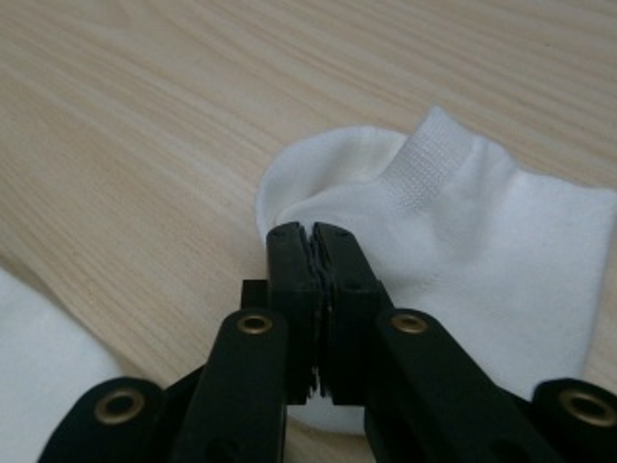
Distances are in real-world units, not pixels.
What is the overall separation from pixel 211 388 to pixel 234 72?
5.60 inches

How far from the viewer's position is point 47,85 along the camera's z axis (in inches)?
6.39

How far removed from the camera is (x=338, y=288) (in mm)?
75

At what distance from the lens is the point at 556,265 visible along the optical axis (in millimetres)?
109

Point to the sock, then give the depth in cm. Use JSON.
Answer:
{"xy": [498, 240], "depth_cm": 11.3}

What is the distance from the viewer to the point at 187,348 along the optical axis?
11.8cm

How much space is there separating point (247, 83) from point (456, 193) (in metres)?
0.094

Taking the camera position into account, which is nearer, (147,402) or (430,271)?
(147,402)

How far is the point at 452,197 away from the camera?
4.54 inches

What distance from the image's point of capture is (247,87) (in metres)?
0.164

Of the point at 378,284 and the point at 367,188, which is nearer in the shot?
the point at 378,284

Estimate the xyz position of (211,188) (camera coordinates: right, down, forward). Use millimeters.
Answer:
(-34, -15, 142)

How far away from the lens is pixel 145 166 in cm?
14.5

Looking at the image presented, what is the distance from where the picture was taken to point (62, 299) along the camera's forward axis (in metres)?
0.122

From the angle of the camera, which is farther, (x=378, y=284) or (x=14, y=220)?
(x=14, y=220)

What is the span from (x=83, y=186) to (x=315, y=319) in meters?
0.107

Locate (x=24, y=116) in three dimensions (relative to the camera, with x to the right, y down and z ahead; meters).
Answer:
(-0.112, -0.046, 0.155)

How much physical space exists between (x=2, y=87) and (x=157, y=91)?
0.066 m
